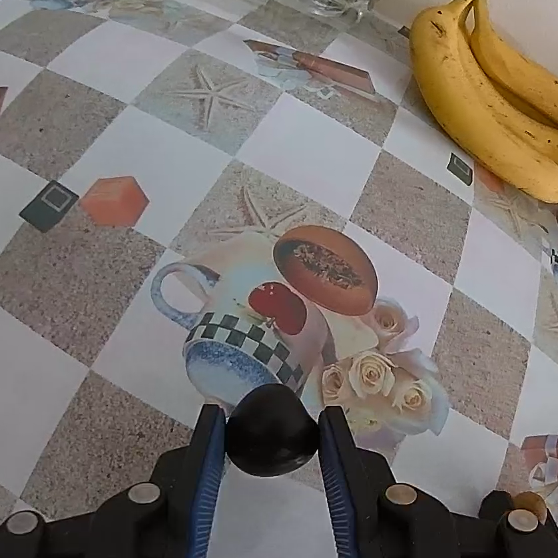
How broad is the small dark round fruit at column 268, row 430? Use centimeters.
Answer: I'd put it at 2.7 centimeters.
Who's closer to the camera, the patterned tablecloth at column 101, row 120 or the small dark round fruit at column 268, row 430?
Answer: The small dark round fruit is nearer.
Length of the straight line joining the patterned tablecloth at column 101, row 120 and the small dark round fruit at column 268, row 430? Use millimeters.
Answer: About 174 millimeters apart.
